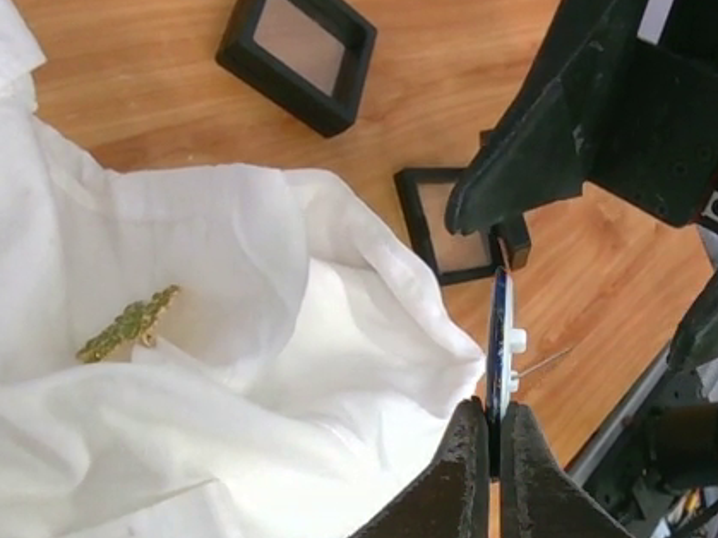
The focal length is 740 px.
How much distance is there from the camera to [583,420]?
490mm

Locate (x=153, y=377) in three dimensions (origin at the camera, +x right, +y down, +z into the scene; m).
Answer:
(-0.060, 0.033, 0.234)

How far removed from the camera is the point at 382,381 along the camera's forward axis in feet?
1.019

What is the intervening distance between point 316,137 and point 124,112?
0.098 metres

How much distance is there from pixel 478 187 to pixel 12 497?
170mm

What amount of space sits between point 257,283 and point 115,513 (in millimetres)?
84

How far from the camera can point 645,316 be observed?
57.7 centimetres

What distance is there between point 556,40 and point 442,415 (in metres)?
0.160

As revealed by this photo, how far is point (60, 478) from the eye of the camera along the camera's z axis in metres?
0.242

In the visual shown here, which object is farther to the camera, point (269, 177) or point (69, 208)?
point (69, 208)

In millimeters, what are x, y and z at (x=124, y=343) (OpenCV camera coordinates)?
(-71, 24, 246)

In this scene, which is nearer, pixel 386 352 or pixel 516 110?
pixel 516 110

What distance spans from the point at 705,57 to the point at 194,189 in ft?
0.549

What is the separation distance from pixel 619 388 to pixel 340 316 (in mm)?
282

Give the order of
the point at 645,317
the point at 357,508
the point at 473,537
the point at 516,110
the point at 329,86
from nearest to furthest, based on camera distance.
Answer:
1. the point at 473,537
2. the point at 516,110
3. the point at 357,508
4. the point at 329,86
5. the point at 645,317

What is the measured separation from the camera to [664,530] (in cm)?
52.0

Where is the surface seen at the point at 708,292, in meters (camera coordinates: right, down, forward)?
(0.078, 0.005, 0.155)

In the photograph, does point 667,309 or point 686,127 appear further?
point 667,309

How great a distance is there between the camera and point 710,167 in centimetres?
21.7

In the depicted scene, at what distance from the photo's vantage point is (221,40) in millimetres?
381

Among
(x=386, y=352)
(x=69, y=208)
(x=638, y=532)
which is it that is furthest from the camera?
(x=638, y=532)

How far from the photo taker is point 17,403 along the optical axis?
0.231 metres

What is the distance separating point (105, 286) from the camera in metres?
0.295
